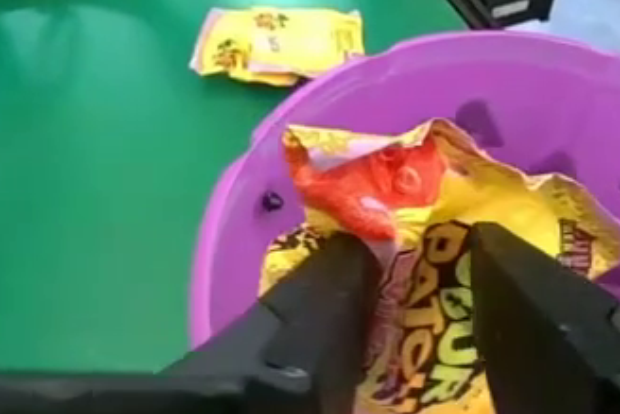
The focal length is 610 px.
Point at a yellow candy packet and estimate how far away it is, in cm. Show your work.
Pixel: (273, 46)
Edges: (195, 46), (363, 46)
Size in pixels = 363 - 195 = 168 px
Actual size ≈ 10.9 cm
Depth = focal length · actual size / size in pixels = 610 · 10.9 / 168 = 39.6 cm
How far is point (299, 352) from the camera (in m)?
0.062
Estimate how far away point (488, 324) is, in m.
0.091
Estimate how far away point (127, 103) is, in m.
0.383
